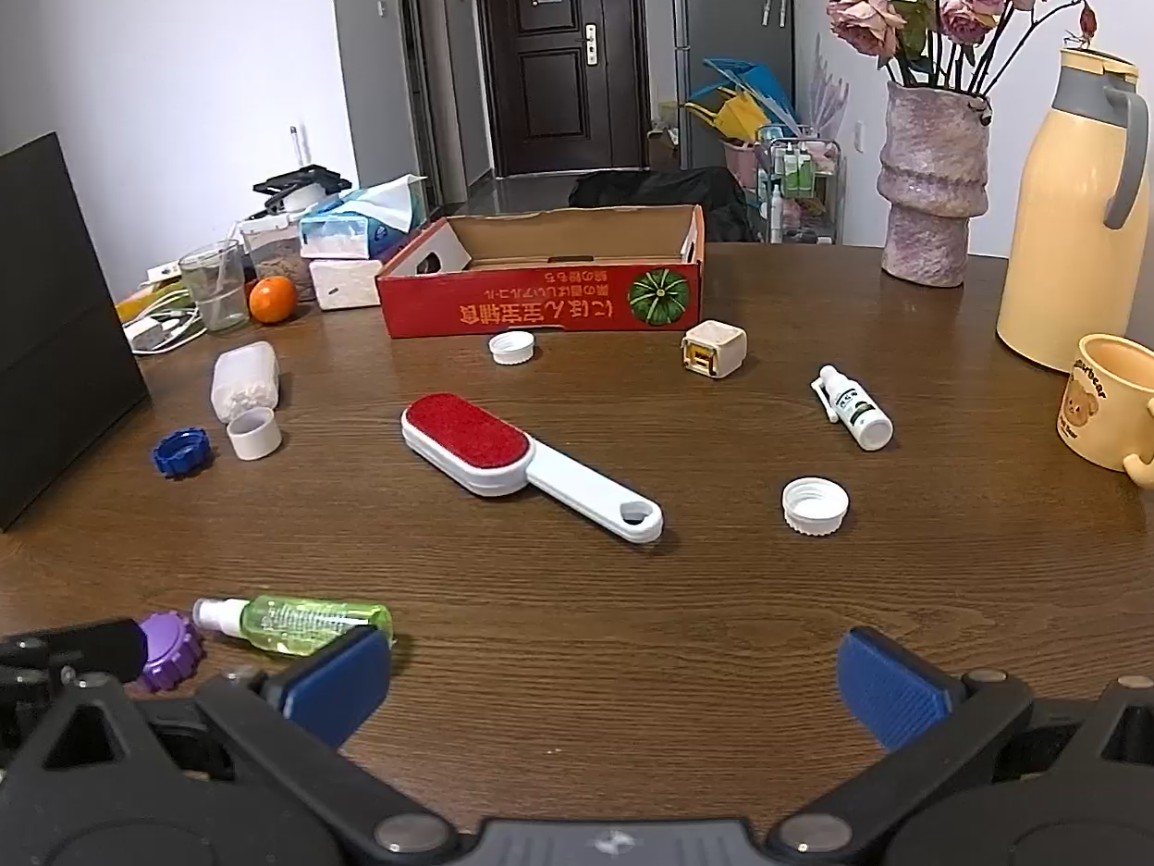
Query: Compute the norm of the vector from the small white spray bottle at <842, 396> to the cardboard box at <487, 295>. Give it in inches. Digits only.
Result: 13.9
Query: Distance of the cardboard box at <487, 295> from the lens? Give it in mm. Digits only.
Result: 653
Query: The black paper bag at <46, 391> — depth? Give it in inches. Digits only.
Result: 19.8
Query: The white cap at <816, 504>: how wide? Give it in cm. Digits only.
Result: 4.1
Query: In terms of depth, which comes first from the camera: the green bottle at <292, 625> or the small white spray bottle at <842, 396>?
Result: green bottle
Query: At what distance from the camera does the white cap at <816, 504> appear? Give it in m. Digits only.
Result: 0.415
